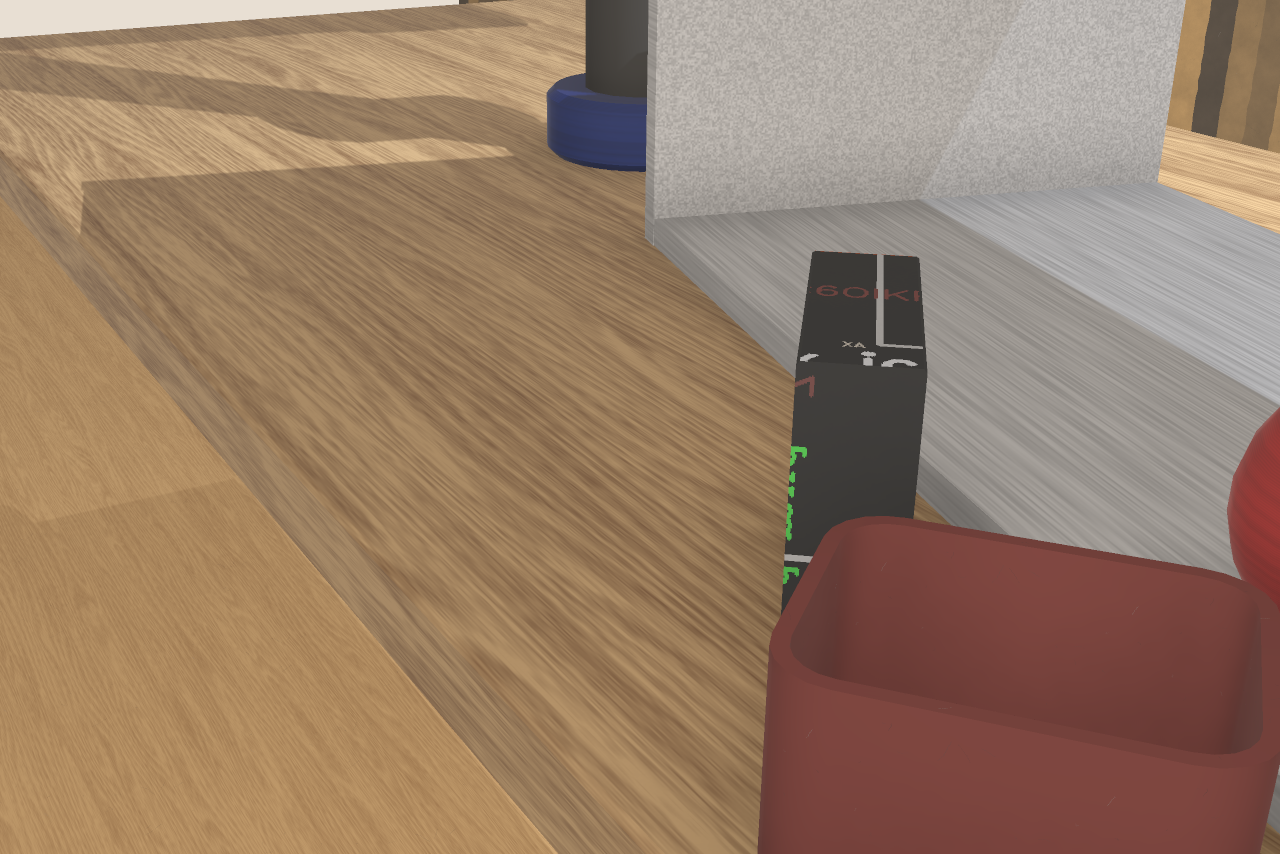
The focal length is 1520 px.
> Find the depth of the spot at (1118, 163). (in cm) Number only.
72.9
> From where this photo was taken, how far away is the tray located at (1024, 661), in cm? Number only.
32.8
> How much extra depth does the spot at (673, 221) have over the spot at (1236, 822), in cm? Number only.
41.2
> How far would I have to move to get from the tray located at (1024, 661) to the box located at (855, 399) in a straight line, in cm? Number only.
6.8
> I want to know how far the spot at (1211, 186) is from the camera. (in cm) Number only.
78.1
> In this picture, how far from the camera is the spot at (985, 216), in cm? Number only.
68.0
